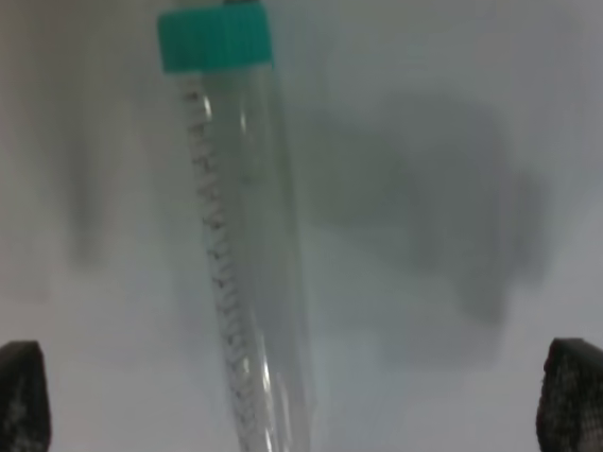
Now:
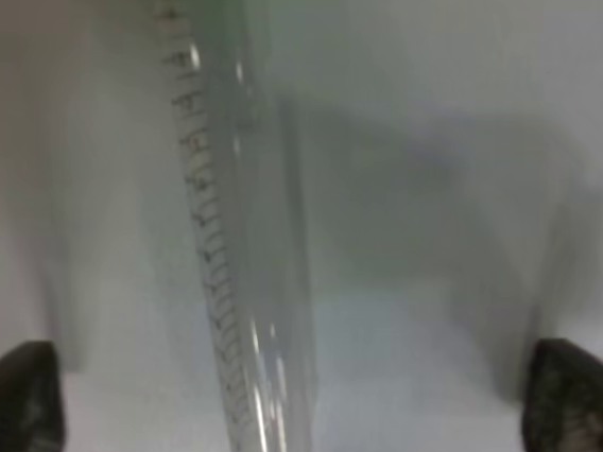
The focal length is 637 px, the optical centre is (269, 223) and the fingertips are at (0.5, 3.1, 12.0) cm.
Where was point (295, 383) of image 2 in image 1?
[296, 395]
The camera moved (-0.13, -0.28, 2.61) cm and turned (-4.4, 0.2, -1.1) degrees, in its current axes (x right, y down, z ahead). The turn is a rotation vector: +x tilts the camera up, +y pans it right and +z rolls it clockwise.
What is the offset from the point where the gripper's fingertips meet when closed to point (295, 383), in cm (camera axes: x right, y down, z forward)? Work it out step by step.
Match in image 1: (296, 395)
Lens distortion: small
Without the rotation = (296, 395) rotated by (4.4, -0.2, 1.1) degrees = (291, 344)
Shift in y = 344 - 383 = -39 px
Pixels from centre = 344 - 223 = 121 px
Depth = (focal length · move down - pixels from centre · move ahead) / shift = (637 · (-0.28) - 121 · 2.61) / (-39) = (-178.36 - 315.81) / (-39) = -494.17 / (-39) = 12.7 cm
Right of the camera = (x - centre x) · depth / focal length = (295 - 269) · 12.7 / 637 = 0.5 cm
Down from the camera = (y - centre y) · depth / focal length = (383 - 223) · 12.7 / 637 = 3.2 cm
Offset = (right, down, depth) - fingertips = (0.5, 3.2, 12.7) - (0.5, 3.1, 12.0) = (0.0, 0.1, 0.7) cm
Is that point where the fingertips would close? maybe
